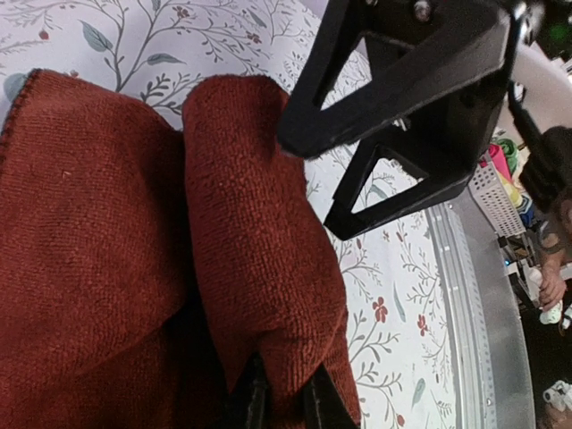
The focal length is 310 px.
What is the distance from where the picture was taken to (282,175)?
92 millimetres

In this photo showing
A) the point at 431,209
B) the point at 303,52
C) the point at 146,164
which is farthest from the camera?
the point at 431,209

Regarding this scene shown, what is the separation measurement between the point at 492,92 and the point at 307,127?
0.277 ft

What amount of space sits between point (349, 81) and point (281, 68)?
0.481ft

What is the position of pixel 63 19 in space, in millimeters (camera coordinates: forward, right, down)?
(119, -127, -110)

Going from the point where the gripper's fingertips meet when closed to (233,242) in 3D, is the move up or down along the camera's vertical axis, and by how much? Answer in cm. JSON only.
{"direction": "up", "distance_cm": 4.3}

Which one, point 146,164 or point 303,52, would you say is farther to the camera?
point 303,52

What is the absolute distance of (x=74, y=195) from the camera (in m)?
0.075

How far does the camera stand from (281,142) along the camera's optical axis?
0.288ft

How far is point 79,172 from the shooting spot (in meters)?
0.078

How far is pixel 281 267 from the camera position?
0.080 m

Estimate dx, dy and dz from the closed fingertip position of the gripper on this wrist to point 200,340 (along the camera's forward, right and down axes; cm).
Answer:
(0.8, -3.1, -0.5)

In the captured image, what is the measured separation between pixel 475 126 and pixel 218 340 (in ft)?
0.445

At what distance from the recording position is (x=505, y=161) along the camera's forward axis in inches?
23.54

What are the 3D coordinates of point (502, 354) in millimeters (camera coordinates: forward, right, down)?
(353, 341, 224)

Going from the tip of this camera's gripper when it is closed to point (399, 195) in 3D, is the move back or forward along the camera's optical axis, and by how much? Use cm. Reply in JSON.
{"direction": "forward", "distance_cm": 5.1}

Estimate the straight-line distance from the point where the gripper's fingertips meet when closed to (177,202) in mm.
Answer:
69

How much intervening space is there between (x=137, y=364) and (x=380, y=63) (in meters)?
0.163

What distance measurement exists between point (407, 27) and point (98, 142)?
11.6 cm

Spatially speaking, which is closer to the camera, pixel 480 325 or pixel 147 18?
pixel 147 18

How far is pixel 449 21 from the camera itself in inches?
2.68

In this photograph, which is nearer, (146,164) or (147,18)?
(146,164)

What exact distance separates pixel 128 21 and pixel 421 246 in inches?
12.30

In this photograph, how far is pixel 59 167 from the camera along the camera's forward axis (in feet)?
0.243

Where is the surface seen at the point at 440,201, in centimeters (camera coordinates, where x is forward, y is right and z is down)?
(14.7, 8.3, -0.5)

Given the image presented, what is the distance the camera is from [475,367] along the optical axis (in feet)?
0.857

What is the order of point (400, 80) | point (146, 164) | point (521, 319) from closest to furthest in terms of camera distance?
point (400, 80)
point (146, 164)
point (521, 319)
